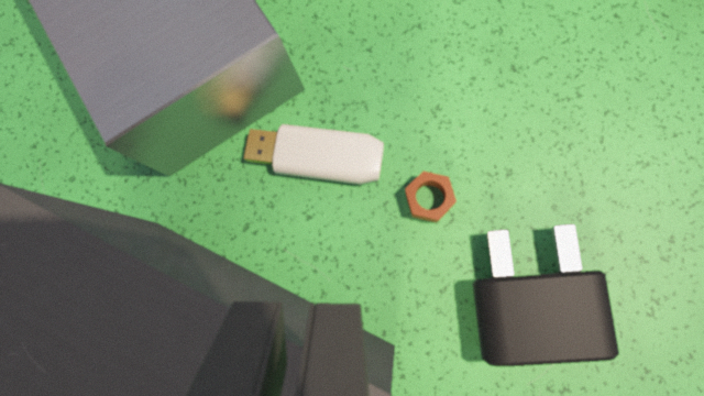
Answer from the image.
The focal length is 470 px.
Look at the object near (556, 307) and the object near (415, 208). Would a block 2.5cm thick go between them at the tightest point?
no

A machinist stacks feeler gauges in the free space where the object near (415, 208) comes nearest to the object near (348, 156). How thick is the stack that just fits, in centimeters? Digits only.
1.1

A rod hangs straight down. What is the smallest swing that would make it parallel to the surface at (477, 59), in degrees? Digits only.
90

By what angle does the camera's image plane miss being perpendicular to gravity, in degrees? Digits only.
12

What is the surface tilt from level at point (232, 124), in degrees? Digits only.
90

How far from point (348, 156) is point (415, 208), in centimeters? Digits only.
3.1

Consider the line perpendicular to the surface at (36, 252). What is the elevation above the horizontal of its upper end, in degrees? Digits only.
90

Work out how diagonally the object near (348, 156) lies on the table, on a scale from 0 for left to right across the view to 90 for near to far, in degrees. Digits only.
9

